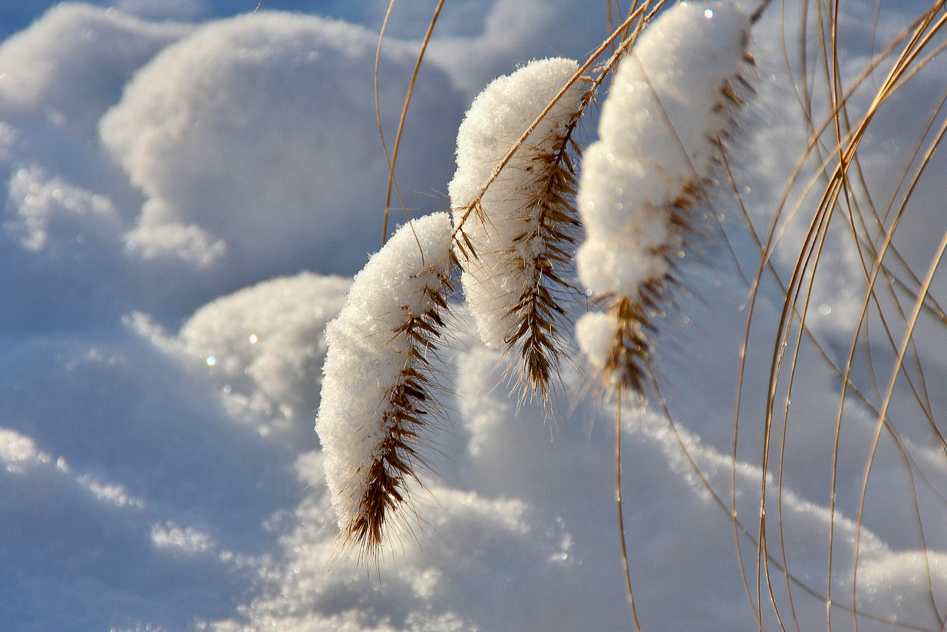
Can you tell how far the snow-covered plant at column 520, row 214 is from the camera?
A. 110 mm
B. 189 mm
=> B
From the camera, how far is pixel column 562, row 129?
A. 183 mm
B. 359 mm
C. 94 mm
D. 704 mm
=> A
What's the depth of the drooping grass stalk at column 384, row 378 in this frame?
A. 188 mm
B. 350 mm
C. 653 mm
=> A
